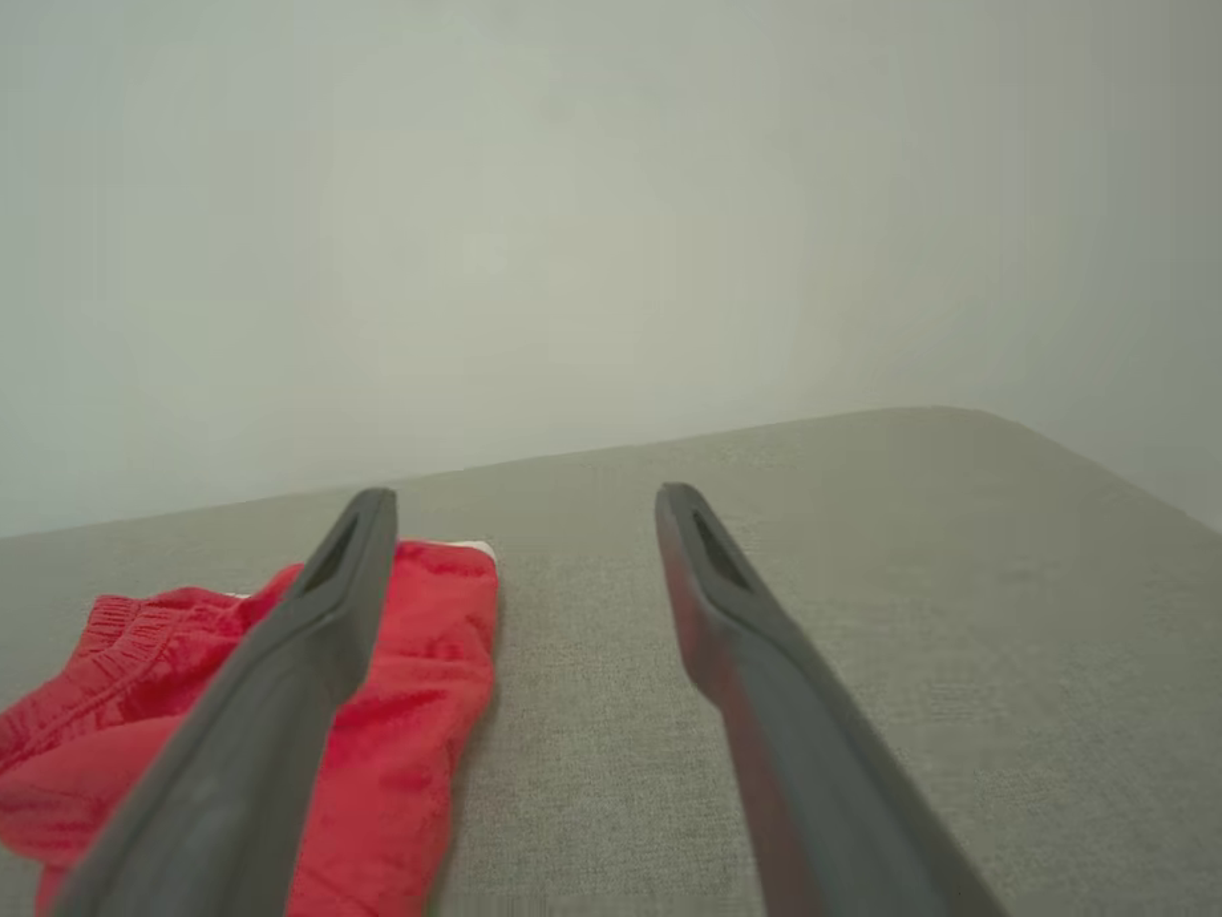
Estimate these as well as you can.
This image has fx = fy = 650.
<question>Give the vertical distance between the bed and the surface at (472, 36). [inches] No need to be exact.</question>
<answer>12</answer>
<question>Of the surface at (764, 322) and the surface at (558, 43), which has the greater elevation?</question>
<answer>surface at (558, 43)</answer>
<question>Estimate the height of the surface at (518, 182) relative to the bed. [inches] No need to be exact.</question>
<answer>7</answer>
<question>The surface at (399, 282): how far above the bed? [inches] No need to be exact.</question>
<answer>4</answer>
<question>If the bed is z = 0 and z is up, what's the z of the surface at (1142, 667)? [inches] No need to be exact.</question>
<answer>0</answer>
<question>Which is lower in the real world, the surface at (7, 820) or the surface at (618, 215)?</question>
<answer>surface at (7, 820)</answer>
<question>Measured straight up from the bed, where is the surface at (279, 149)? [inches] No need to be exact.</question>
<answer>9</answer>
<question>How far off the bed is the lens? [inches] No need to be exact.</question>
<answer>8</answer>
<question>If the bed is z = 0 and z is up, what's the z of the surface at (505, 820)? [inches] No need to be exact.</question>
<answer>0</answer>
